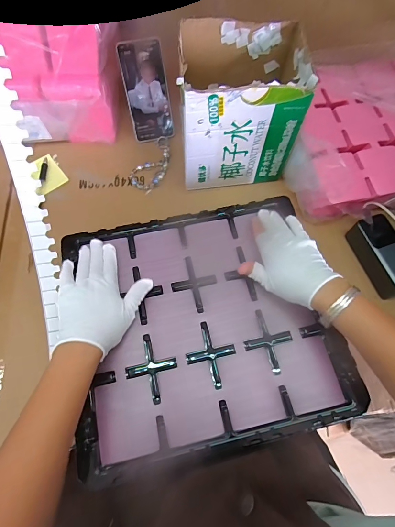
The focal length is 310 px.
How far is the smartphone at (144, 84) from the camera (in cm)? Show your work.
Opposite edges: (136, 40), (155, 141)
True size across the line of sight ≈ 19.0 cm
Size in the image = sqrt((155 - 136)^2 + (141 - 40)^2) = 103 px
Depth = focal length * true size / size in the image = 310 * 19.0 / 103 = 57.2 cm
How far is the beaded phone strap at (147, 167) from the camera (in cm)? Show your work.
Opposite edges: (168, 141), (131, 185)
True size across the line of sight ≈ 11.1 cm
Size in the image = sqrt((168 - 131)^2 + (185 - 141)^2) = 57 px
Depth = focal length * true size / size in the image = 310 * 11.1 / 57 = 60.4 cm
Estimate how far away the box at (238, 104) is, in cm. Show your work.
Opposite edges: (235, 20), (235, 185)
True size across the line of sight ≈ 27.6 cm
Size in the image = 185 - 20 = 165 px
Depth = focal length * true size / size in the image = 310 * 27.6 / 165 = 51.9 cm
